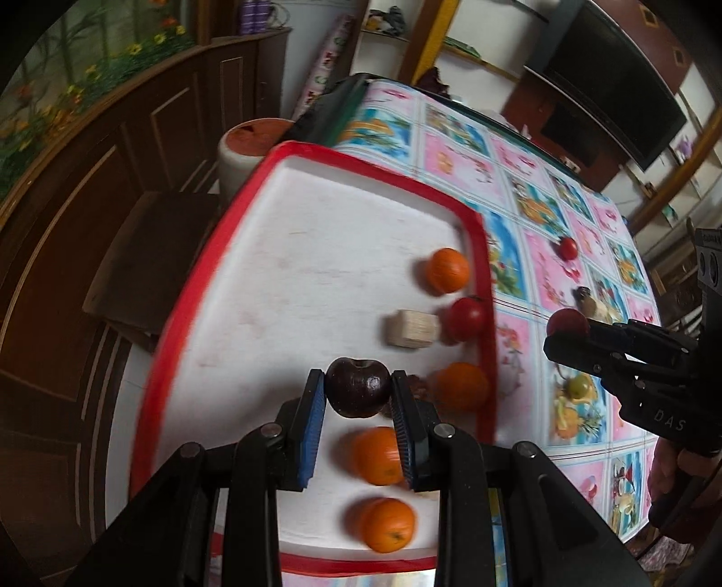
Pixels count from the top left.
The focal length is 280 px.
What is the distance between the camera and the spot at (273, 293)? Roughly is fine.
The camera is 7 inches from the spot at (273, 293).
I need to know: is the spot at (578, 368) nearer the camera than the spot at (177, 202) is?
yes
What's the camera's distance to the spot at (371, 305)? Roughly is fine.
About 8 inches from the camera.
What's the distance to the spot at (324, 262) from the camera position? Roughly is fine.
It's 8 inches away.
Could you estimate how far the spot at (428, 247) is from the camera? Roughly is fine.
9 inches from the camera.
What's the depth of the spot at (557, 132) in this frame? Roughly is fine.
Roughly 44 inches.
